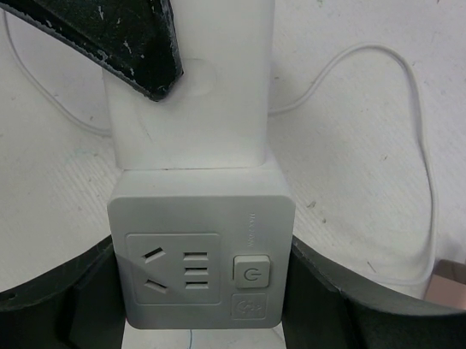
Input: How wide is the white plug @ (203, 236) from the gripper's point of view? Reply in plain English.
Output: The real-world width of the white plug @ (203, 236) is close to 0.057 m.
